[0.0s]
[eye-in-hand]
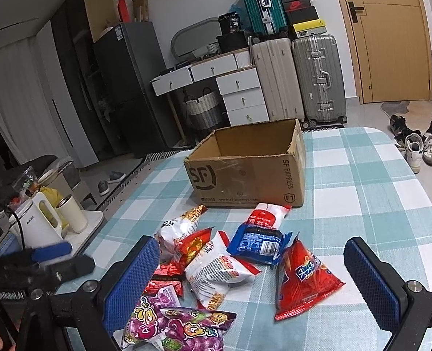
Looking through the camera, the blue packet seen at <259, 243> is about 11 in away.
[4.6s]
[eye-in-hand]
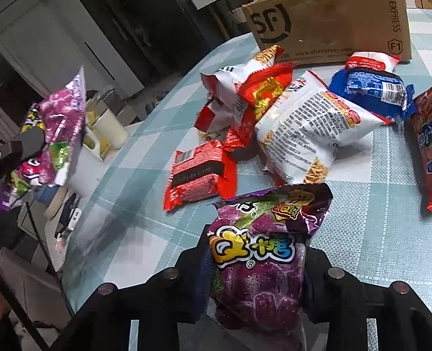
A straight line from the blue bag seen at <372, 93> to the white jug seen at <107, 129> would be 29 in long.
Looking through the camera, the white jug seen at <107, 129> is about 27 in away.
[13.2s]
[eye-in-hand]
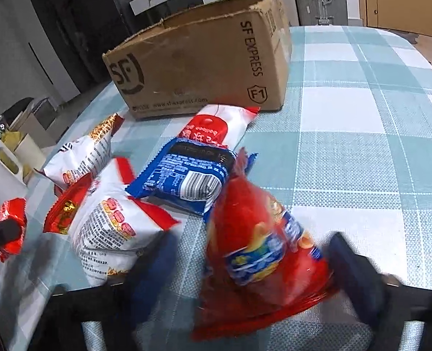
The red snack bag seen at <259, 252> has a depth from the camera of 3 in.
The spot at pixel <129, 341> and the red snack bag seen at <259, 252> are 2 in apart.
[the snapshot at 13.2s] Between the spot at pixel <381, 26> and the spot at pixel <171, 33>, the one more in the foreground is the spot at pixel <171, 33>.
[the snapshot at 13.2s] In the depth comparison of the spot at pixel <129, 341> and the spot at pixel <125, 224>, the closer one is the spot at pixel <129, 341>.
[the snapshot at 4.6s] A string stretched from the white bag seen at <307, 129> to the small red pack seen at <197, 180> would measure 4 in.
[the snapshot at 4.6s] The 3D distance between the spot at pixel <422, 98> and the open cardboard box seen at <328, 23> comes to 6 in.
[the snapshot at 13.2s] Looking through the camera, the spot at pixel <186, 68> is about 8 in away.
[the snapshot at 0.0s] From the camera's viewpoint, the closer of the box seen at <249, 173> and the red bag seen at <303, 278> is the red bag.
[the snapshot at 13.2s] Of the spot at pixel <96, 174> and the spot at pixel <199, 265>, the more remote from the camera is the spot at pixel <96, 174>.
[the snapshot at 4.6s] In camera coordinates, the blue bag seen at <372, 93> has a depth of 5 in.
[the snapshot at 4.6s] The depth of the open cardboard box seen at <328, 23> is 7 in.
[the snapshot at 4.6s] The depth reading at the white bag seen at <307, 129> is 5 in.
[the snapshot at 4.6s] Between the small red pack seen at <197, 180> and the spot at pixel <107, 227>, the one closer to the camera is the small red pack seen at <197, 180>.
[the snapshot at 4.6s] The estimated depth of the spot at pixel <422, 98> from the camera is 4 in.
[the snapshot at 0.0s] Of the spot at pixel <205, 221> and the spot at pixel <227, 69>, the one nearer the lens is the spot at pixel <205, 221>.
